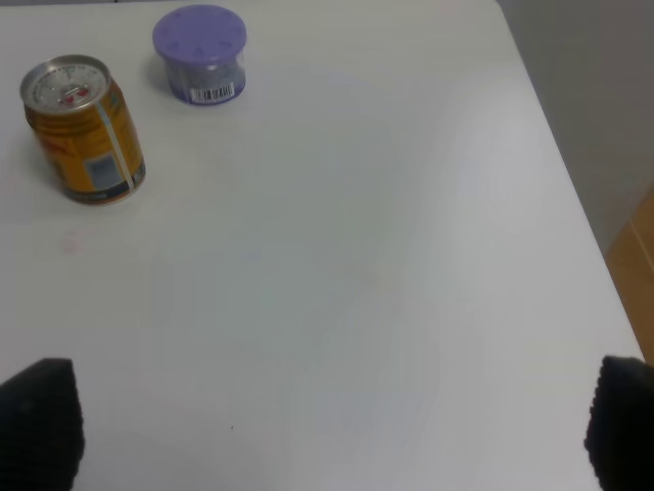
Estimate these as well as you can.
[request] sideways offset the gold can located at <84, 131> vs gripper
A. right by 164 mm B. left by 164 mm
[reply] B
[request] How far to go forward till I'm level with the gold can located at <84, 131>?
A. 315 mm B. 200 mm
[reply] A
